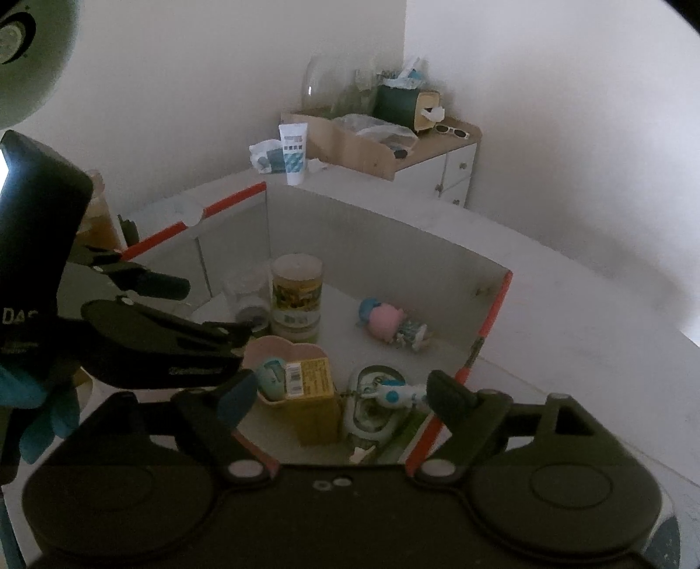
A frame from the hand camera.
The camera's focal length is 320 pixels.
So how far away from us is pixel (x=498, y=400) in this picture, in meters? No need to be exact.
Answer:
Roughly 0.09 m.
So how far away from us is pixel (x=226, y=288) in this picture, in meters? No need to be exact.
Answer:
Roughly 0.27 m.
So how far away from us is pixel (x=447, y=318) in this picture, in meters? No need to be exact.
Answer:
Roughly 0.29 m.
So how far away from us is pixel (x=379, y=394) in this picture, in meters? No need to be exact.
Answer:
Roughly 0.21 m.
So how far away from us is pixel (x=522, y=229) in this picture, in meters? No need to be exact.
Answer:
Roughly 1.06 m.
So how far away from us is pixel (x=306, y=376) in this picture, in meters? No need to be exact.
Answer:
Roughly 0.20 m.
